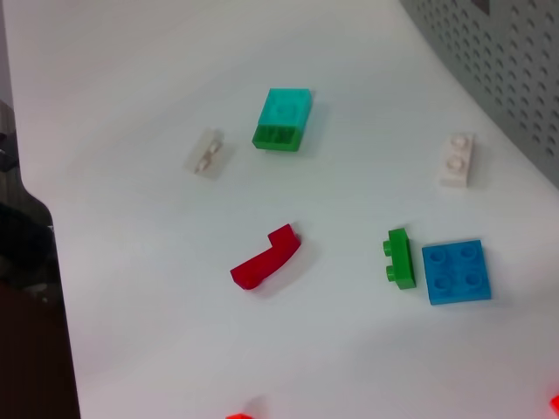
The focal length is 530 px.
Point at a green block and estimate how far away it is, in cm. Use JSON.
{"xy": [401, 257], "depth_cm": 30.0}
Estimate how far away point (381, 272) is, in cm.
31.5
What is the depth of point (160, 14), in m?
0.51
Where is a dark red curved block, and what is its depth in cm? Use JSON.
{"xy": [266, 257], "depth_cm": 33.2}
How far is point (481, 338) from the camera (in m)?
0.28
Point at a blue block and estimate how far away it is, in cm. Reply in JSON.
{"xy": [456, 271], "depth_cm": 29.0}
